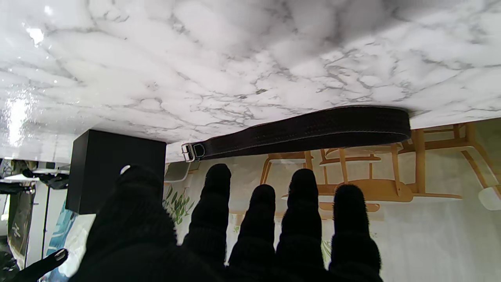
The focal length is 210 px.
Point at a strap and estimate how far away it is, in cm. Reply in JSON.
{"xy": [359, 125], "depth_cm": 26.2}
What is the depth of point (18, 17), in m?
0.13
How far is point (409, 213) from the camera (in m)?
0.52
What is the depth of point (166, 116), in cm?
31.0
